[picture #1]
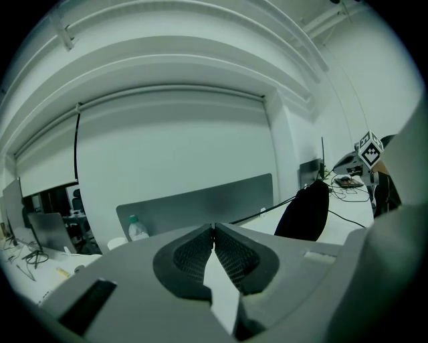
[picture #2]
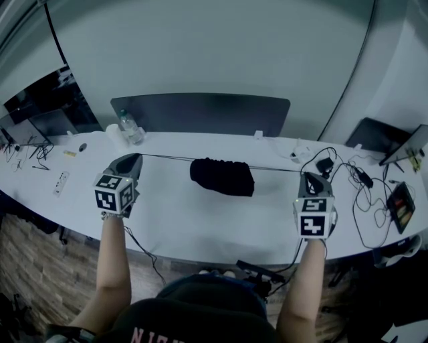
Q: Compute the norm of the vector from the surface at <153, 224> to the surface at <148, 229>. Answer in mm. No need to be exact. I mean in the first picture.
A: 38
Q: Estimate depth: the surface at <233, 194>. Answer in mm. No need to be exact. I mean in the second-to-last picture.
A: 474
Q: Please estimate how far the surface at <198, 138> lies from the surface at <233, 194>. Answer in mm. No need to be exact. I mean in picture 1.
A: 449
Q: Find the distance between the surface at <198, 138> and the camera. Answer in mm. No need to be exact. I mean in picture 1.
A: 683
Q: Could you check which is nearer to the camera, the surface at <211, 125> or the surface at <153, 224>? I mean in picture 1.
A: surface at <153, 224>
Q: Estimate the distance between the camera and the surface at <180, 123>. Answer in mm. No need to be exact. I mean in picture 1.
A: 639
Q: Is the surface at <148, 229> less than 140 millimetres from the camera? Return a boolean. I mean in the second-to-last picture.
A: False
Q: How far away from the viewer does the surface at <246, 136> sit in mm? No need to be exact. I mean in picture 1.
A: 829
